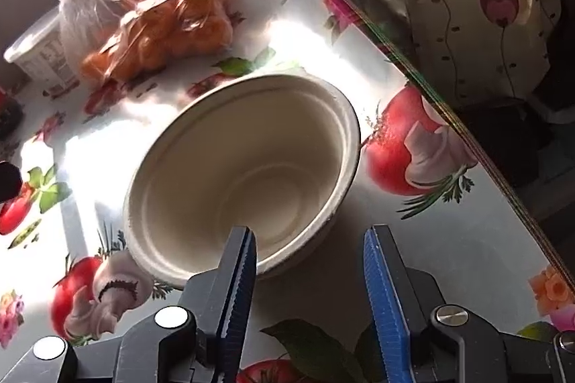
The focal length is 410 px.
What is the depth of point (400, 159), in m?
0.22
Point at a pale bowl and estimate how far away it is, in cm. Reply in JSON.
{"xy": [243, 169], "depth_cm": 25.2}
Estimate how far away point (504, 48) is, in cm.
39.8
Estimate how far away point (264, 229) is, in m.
0.23
